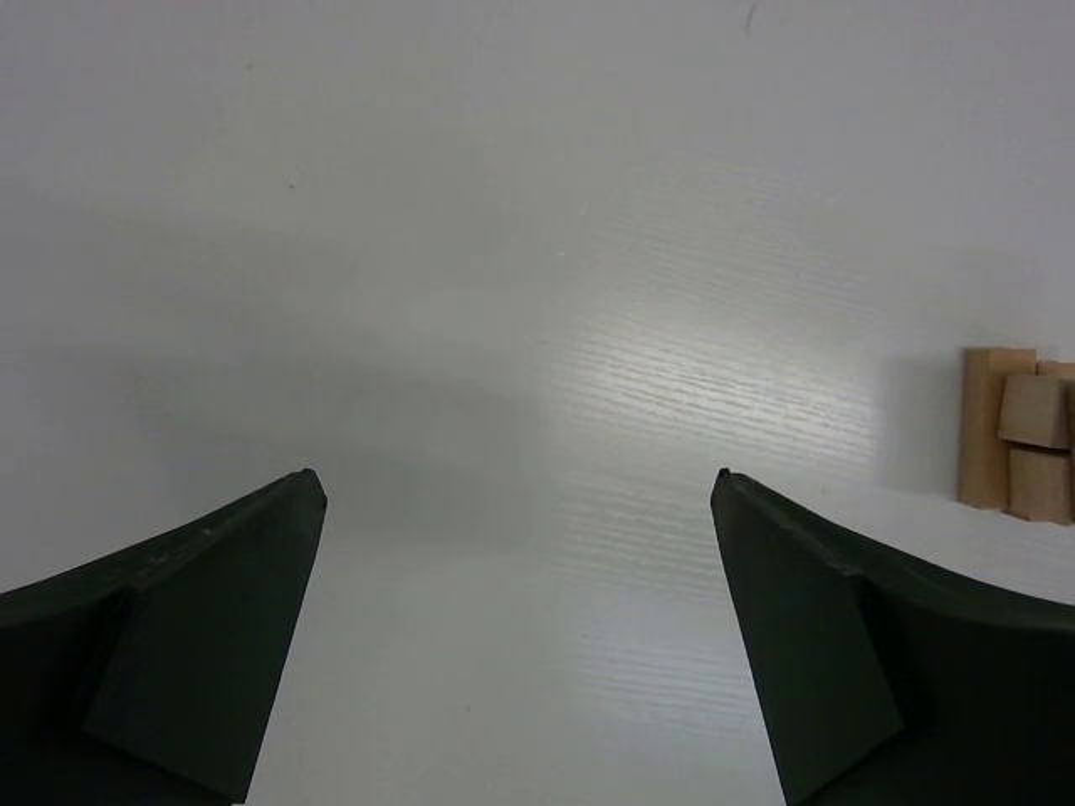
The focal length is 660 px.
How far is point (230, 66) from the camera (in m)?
0.27
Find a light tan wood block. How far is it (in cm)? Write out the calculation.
Location: (983, 454)
Edges: (993, 508), (1000, 350)
Span in the image = √((1000 − 993)² + (508 − 350)²) = 158 px
True span ≈ 7.3 cm
Depth = focal length × true span ÷ span in the image = 660 × 7.3 ÷ 158 = 30.5 cm
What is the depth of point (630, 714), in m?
0.31
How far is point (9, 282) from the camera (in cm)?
26.8
